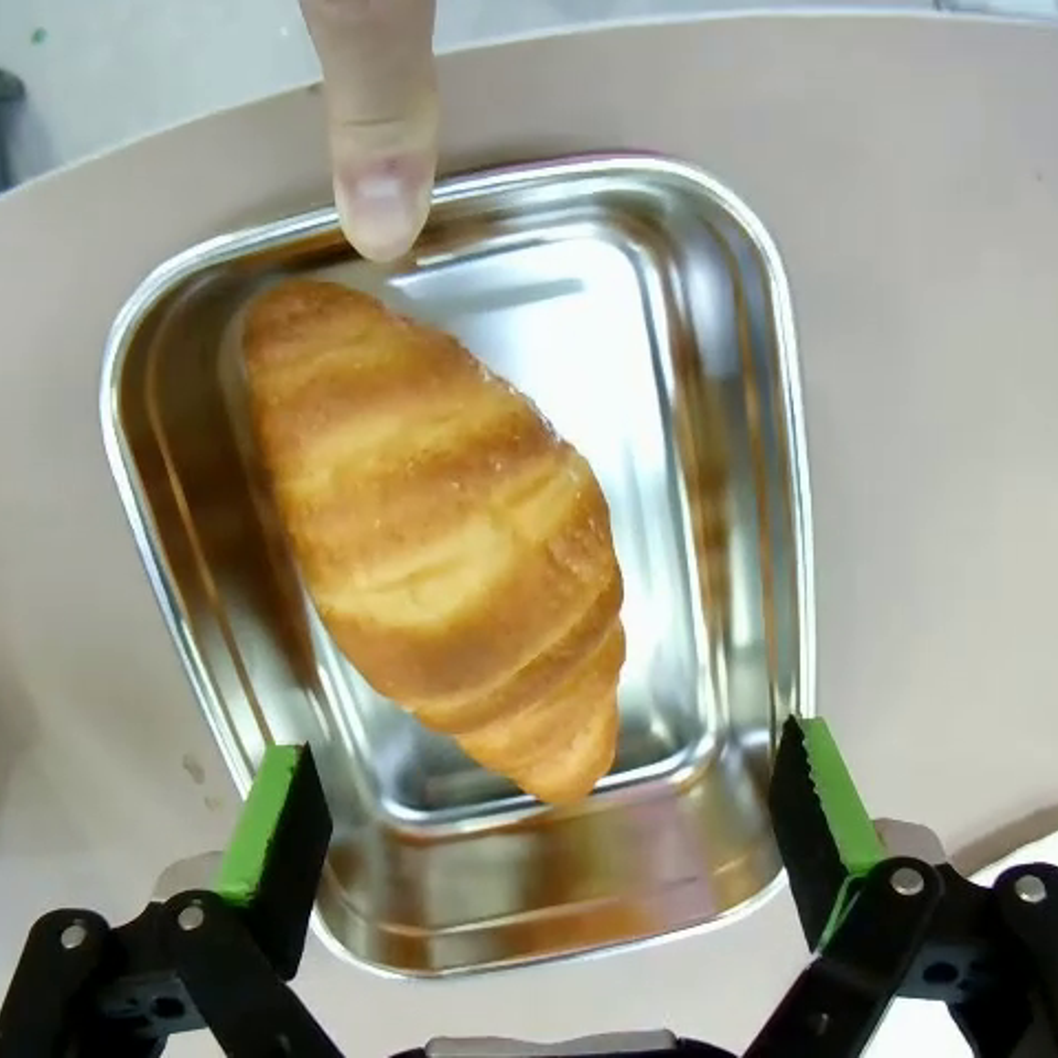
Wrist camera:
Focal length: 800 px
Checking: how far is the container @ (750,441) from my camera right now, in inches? 6.4 in
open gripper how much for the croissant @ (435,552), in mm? 64 mm
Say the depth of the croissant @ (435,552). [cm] 15.7 cm
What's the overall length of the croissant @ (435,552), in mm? 122 mm
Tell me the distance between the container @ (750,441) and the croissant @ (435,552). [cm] 7.0 cm
